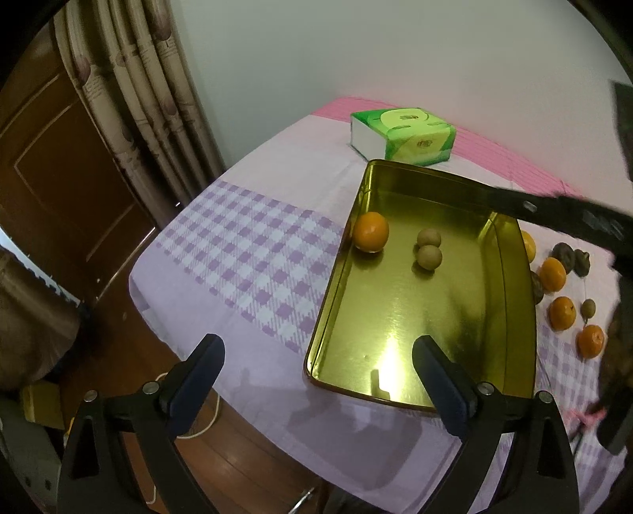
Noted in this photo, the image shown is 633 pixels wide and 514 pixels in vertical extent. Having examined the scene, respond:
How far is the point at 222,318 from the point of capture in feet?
0.718

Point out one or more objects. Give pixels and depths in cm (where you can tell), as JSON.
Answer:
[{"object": "green tissue pack", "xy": [404, 137], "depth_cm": 26.3}, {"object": "wooden door", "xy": [59, 170]}, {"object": "gold metal tray", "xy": [455, 348], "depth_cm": 18.1}]

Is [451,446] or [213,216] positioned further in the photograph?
[213,216]

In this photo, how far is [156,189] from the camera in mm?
832

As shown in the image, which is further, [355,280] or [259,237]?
[259,237]

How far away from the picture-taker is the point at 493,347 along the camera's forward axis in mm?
174

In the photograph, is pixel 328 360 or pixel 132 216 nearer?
pixel 328 360

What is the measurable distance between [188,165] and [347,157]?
89.2 cm

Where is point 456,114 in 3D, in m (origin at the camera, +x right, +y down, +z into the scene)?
(0.298, -0.328, 0.379)

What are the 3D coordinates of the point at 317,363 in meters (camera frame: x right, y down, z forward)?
(0.000, 0.078, 0.187)

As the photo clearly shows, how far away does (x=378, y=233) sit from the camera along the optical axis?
0.720ft

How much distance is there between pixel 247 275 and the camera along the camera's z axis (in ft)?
0.794

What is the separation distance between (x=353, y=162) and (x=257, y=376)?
11.90 inches

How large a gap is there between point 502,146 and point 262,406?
1.978ft

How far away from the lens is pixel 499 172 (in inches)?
12.14

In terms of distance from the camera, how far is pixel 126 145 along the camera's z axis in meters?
0.608

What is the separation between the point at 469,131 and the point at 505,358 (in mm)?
459

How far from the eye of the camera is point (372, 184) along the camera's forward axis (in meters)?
0.276
